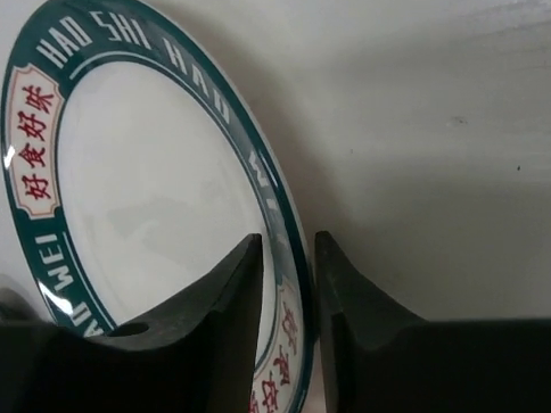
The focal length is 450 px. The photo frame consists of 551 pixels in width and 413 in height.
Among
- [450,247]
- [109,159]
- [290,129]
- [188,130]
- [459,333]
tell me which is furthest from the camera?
[109,159]

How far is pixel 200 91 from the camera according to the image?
0.144m

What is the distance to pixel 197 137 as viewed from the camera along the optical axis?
0.172 meters

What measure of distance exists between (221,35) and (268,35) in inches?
0.82

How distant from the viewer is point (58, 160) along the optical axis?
0.234 meters

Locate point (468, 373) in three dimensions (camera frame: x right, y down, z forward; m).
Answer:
(0.013, 0.012, 0.031)

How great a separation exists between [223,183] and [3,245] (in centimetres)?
25.5

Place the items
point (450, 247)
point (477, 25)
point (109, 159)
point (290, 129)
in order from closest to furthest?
point (477, 25), point (450, 247), point (290, 129), point (109, 159)

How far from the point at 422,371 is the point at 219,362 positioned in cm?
5.8

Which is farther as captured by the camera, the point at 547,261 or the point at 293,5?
the point at 293,5

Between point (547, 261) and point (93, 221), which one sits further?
point (93, 221)

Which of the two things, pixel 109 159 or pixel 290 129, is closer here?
pixel 290 129

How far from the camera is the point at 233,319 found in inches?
3.93

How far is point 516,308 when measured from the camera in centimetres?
11.6

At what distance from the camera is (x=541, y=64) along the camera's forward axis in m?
0.095

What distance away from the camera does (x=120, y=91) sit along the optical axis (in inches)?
7.39

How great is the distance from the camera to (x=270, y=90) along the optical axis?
0.146 metres

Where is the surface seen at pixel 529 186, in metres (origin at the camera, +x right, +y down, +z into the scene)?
(0.062, -0.005, 0.105)

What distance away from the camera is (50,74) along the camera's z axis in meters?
0.202

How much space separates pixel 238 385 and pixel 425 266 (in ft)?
0.202

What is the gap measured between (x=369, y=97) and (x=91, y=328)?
204 millimetres

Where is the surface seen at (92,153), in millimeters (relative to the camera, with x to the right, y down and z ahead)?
(-86, -26, 217)
